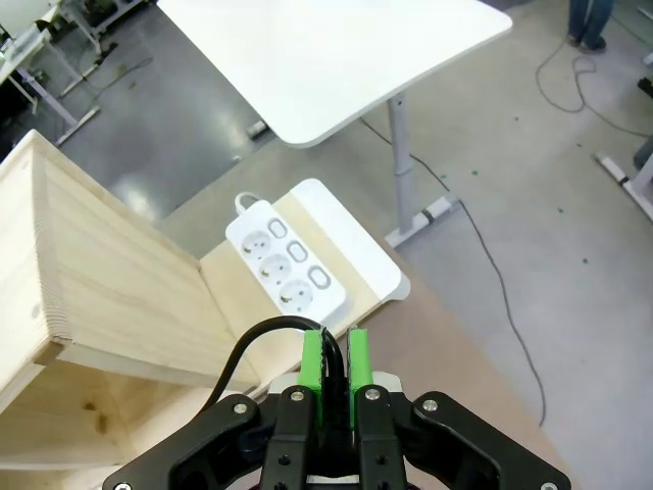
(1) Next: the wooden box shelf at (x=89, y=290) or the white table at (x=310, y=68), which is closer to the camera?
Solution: The wooden box shelf.
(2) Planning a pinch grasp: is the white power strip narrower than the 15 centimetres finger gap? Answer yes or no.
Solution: Yes.
